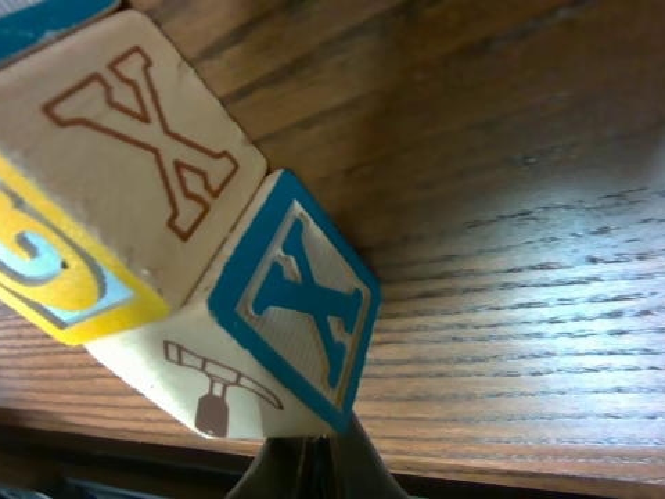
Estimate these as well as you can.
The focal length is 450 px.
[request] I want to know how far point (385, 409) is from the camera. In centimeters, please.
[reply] 11cm.
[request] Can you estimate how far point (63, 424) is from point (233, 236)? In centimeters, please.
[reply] 22cm.
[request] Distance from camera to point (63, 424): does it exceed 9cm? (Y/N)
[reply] Y.
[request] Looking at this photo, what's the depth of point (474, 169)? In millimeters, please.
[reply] 63mm.
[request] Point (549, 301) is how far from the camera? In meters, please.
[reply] 0.08m.
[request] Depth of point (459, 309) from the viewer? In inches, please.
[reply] 3in.
